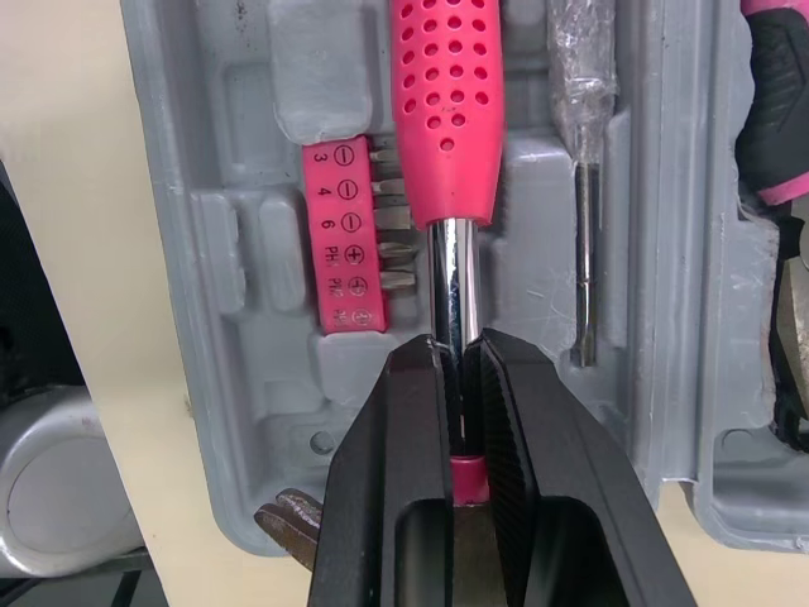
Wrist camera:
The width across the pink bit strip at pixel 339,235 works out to 1.6 cm.
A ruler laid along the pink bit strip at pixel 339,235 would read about 4.6 cm.
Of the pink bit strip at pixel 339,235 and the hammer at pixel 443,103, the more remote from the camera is the pink bit strip.
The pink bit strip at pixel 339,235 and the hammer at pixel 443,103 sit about 4.1 cm from each other.
